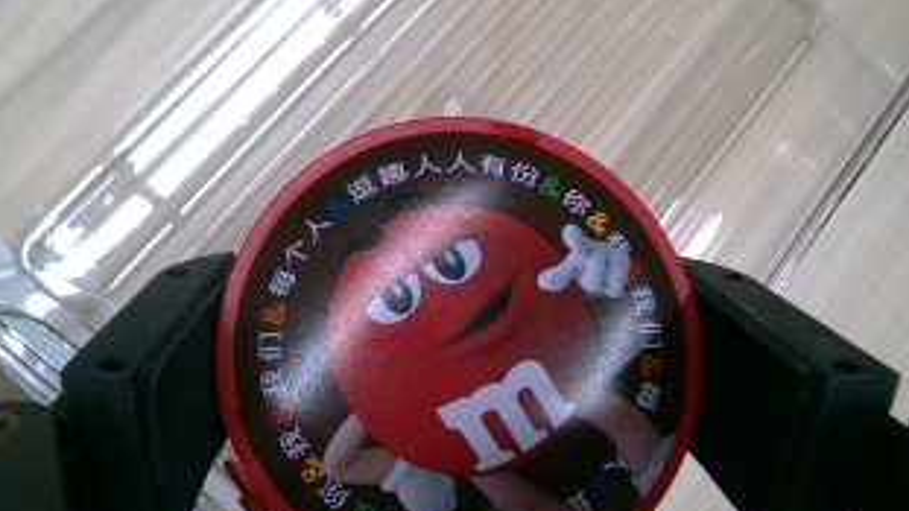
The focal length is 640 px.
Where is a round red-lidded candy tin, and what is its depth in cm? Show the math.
Pixel: (460, 334)
Endpoints: (217, 359), (697, 359)
Size in pixels = 697 - 217 = 480 px
Actual size ≈ 5.7 cm
Depth = focal length × actual size / size in pixels = 640 × 5.7 / 480 = 7.6 cm
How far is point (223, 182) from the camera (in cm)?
20.1
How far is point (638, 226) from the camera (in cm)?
7.6
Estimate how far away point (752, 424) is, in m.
0.078
